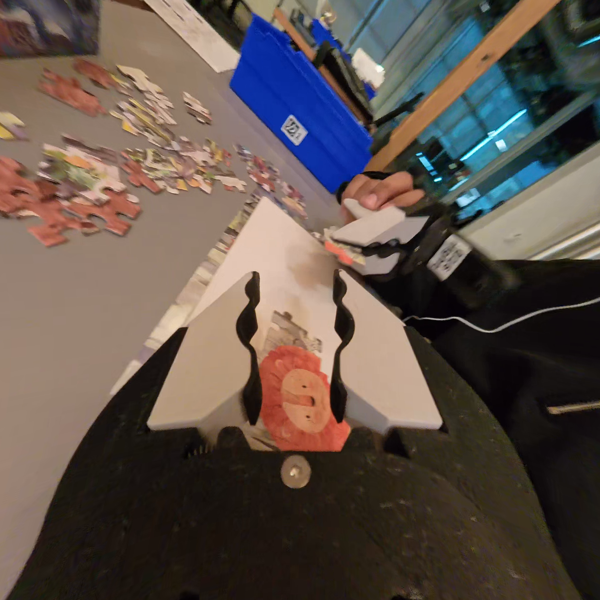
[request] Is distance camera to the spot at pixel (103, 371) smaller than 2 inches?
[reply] No.
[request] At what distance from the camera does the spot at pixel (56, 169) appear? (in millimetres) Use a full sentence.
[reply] In this image, the depth of the spot at pixel (56, 169) is roughly 161 millimetres.
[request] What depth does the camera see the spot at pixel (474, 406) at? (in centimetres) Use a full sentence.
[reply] Along the camera's viewing axis, the spot at pixel (474, 406) is 7 centimetres out.
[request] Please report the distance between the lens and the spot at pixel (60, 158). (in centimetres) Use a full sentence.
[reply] The spot at pixel (60, 158) lies at roughly 17 centimetres from the camera.
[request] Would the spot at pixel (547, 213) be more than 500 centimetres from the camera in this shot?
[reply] No.
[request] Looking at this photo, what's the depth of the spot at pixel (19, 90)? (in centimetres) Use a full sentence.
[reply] From the viewpoint of this photo, the spot at pixel (19, 90) is 18 centimetres away.
